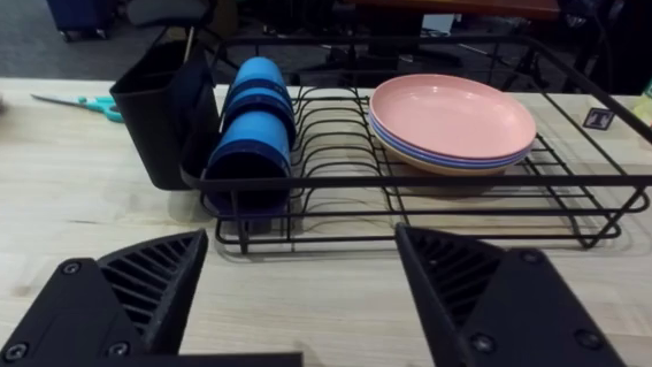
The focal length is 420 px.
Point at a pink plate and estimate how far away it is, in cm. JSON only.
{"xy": [450, 115], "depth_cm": 50.0}
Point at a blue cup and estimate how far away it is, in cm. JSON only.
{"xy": [248, 155], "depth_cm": 36.7}
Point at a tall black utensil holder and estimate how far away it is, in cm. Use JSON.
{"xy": [161, 92], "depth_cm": 32.6}
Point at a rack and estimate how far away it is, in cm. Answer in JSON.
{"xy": [562, 196], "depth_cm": 42.8}
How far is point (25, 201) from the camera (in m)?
0.440
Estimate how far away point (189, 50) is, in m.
0.411
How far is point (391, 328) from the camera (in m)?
0.324
